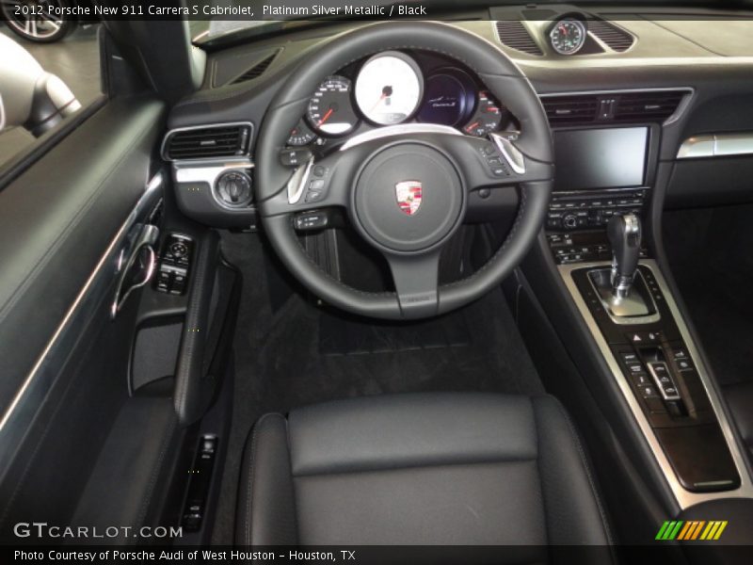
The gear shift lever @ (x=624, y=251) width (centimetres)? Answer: Approximately 4.0cm.
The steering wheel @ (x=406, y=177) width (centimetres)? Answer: Approximately 38.3cm.
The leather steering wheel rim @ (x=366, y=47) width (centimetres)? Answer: Approximately 38.1cm.
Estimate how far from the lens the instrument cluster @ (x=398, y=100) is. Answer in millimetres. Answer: The camera is 1379mm from the instrument cluster @ (x=398, y=100).
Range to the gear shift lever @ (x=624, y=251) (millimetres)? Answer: Roughly 1453mm.
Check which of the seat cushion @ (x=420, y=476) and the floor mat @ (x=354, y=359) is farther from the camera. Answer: The floor mat is further.
